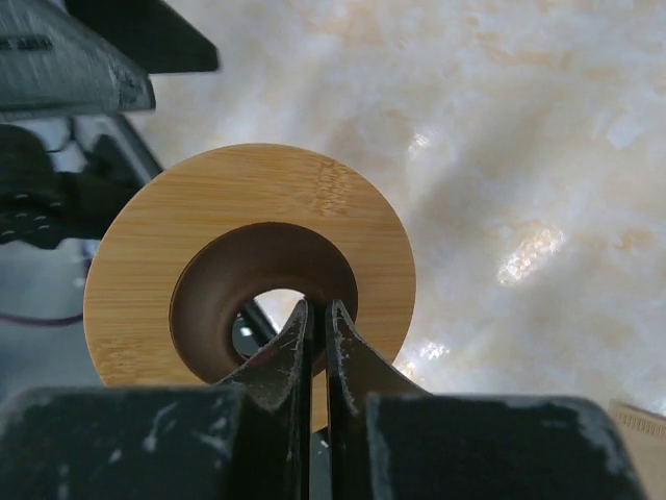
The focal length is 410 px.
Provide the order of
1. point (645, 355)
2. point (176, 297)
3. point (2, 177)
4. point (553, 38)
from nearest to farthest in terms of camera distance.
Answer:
1. point (176, 297)
2. point (645, 355)
3. point (553, 38)
4. point (2, 177)

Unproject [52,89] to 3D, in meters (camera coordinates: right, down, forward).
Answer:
(-0.096, -0.056, 0.137)

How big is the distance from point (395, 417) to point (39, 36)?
6.37 inches

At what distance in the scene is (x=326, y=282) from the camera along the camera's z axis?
0.14 m

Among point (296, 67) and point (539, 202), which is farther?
point (296, 67)

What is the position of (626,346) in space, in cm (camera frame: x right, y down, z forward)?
(14.8, 4.7, 20.2)

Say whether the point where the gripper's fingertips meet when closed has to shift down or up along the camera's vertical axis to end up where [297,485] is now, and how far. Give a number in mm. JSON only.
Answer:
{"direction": "down", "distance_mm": 16}

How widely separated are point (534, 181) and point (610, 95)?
0.06 meters

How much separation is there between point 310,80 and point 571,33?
17.3 centimetres

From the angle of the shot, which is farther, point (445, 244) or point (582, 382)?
point (445, 244)

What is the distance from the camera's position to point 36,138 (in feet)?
1.11

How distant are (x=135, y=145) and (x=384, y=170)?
11.25 inches

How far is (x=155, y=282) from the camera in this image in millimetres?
128

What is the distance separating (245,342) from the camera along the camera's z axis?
1.096ft

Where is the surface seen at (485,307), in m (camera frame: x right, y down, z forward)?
(0.089, 0.032, 0.239)

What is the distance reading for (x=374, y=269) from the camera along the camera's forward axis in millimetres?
147

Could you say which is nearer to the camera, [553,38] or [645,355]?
[645,355]

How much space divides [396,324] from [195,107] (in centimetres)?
31.6

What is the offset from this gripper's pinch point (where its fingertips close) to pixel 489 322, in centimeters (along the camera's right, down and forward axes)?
(9.5, 2.0, 8.8)

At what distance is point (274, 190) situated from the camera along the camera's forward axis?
0.435ft

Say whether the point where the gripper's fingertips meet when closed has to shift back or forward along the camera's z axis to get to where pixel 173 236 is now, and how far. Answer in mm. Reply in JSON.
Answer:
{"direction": "back", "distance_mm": 22}

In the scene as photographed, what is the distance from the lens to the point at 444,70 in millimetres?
255

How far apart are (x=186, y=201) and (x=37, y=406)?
100 millimetres

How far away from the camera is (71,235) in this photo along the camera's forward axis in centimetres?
36.4

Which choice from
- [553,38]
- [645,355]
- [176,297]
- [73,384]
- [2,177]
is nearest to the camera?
[176,297]

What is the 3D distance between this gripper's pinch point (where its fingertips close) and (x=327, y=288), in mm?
10

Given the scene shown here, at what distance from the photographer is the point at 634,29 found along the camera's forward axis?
20.4 cm
